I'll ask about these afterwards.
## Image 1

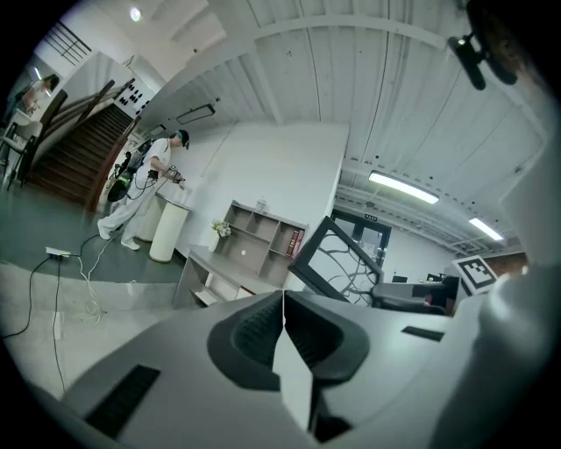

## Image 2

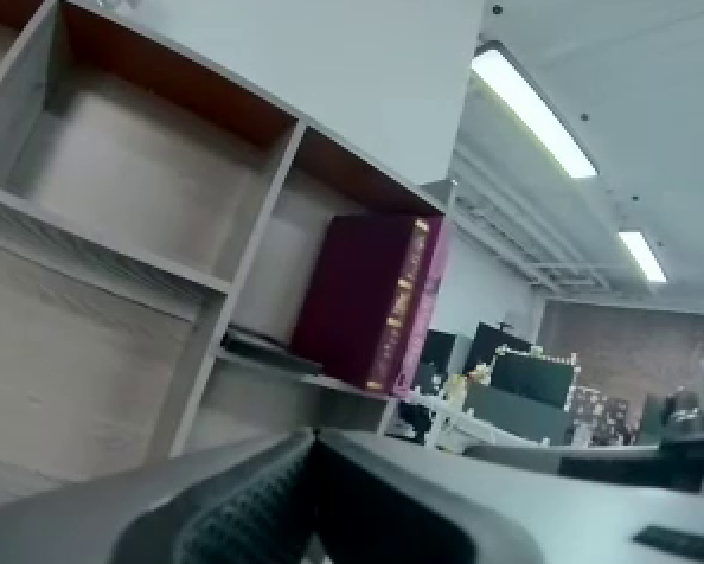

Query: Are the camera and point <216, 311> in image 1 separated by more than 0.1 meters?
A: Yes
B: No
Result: B
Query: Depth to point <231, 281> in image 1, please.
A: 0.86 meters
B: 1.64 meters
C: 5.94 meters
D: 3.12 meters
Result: A
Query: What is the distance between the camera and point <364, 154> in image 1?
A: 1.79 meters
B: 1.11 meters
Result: A
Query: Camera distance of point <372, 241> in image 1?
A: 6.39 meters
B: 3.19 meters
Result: B
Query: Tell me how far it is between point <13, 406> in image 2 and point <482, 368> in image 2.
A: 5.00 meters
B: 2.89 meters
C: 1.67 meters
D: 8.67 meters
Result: B
